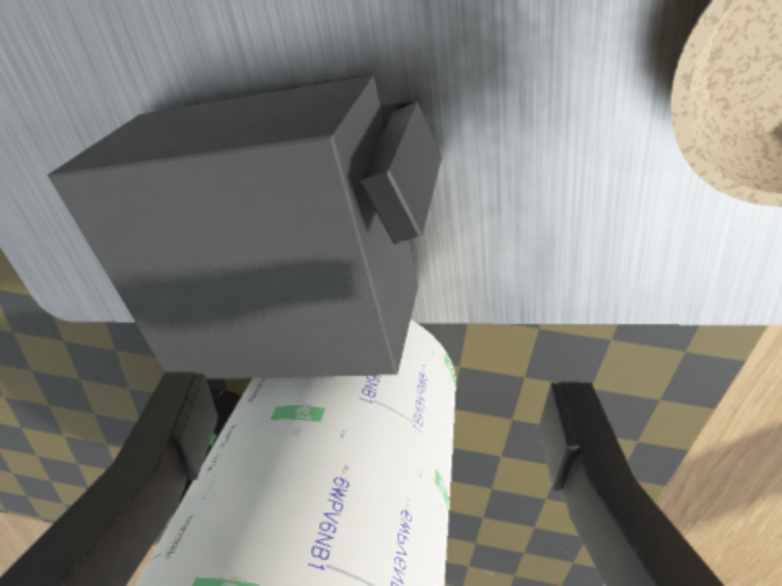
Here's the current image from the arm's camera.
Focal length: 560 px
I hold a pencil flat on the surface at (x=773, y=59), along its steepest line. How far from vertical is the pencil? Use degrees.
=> 90
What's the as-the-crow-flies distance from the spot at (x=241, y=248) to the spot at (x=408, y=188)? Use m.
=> 0.056
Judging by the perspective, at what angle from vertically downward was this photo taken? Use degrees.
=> 39
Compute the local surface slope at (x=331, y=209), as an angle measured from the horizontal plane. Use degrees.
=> 0
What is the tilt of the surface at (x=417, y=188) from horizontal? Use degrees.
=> 90
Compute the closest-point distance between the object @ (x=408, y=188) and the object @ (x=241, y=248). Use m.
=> 0.004
